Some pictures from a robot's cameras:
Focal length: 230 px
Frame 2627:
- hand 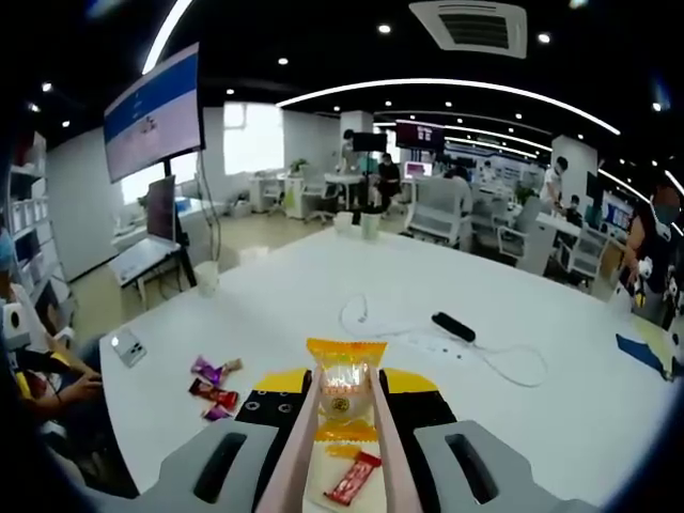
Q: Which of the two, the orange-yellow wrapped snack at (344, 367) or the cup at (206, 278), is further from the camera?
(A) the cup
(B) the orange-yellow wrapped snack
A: (A)
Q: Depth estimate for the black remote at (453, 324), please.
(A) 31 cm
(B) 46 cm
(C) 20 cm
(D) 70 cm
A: (B)
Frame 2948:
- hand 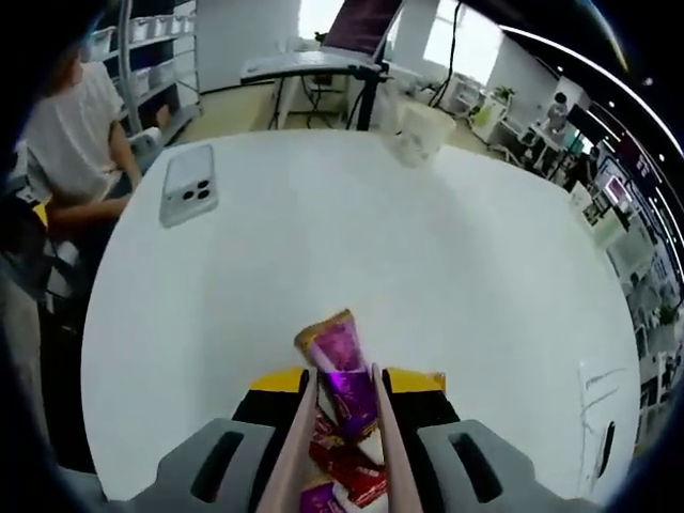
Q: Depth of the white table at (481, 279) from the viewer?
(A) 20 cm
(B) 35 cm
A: (A)
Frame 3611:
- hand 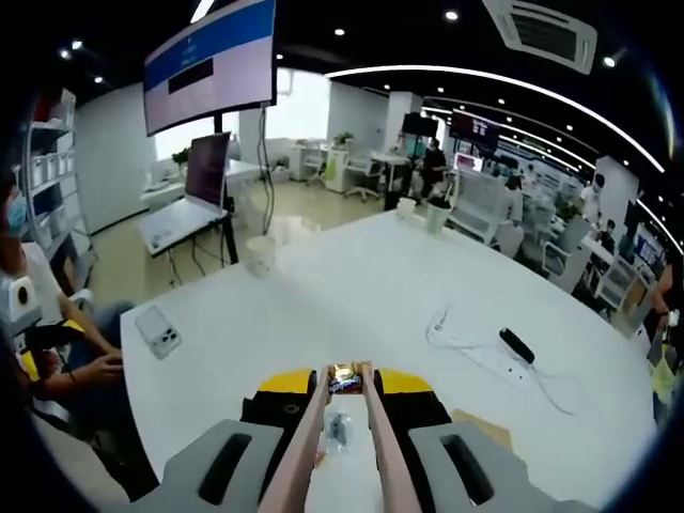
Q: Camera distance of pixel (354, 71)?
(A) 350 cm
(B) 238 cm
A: (A)
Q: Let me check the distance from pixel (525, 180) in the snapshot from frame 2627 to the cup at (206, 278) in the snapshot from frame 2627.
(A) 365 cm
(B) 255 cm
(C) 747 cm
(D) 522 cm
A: (D)
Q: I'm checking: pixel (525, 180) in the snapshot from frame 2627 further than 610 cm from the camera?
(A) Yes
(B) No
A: (B)
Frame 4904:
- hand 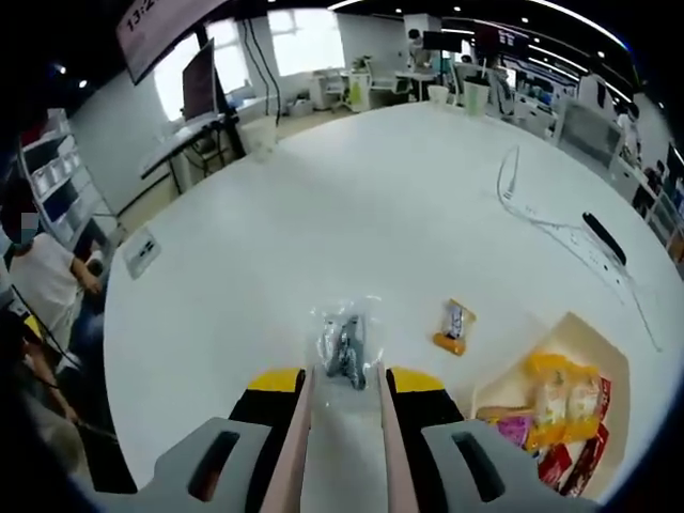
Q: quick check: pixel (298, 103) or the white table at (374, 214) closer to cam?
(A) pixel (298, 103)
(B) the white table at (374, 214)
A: (B)
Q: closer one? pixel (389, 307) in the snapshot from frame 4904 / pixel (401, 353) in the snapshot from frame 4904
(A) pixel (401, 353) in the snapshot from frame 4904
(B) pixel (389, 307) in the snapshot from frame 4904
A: (A)
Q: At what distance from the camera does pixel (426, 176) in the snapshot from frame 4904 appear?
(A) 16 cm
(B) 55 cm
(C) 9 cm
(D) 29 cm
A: (D)
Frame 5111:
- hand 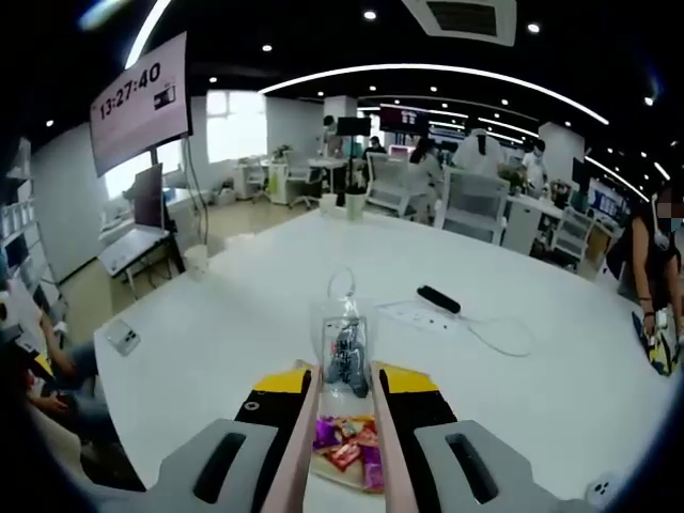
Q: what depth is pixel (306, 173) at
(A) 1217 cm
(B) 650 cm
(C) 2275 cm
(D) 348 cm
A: (D)
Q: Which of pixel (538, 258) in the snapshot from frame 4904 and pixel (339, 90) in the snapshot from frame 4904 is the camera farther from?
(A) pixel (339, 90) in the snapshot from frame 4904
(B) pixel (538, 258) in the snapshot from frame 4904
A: (A)
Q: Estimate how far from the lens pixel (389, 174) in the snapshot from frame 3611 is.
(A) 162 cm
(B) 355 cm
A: (B)
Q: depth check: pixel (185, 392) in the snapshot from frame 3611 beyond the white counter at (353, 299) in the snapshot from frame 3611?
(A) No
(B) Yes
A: (A)
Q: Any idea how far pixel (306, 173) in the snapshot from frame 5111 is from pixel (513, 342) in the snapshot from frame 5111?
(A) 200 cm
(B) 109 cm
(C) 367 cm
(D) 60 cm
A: (C)
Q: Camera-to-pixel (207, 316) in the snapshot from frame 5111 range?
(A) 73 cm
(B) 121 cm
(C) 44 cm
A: (C)
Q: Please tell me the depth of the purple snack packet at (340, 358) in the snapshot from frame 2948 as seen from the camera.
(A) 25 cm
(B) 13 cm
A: (B)
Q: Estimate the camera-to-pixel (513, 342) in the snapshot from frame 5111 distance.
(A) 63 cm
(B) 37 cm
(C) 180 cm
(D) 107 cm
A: (B)
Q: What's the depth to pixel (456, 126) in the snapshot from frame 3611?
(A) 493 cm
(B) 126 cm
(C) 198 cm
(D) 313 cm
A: (C)
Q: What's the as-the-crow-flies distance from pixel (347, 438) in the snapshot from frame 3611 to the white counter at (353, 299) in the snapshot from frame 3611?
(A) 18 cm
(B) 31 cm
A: (B)
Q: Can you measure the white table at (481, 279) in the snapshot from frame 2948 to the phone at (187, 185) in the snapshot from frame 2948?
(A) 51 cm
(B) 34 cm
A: (B)
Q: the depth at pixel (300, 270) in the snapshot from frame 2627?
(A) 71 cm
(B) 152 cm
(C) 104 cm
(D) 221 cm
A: (A)
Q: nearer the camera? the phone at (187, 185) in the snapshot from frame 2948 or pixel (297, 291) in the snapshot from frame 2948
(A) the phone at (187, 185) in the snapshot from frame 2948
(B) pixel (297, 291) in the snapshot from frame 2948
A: (B)
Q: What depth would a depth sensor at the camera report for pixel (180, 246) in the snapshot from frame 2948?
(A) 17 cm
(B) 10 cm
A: (A)
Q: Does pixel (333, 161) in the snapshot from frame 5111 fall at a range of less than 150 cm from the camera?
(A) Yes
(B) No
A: (B)
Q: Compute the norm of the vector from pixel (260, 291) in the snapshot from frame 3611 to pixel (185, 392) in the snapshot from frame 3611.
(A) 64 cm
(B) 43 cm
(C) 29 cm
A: (C)
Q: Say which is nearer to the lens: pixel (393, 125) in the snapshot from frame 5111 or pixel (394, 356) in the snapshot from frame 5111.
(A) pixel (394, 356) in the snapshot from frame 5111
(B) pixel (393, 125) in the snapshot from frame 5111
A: (A)
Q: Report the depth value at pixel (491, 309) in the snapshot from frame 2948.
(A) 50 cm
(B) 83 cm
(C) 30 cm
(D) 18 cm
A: (D)
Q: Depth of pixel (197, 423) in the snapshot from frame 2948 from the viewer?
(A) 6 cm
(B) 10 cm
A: (B)
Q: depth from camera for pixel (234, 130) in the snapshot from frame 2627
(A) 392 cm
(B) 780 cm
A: (A)
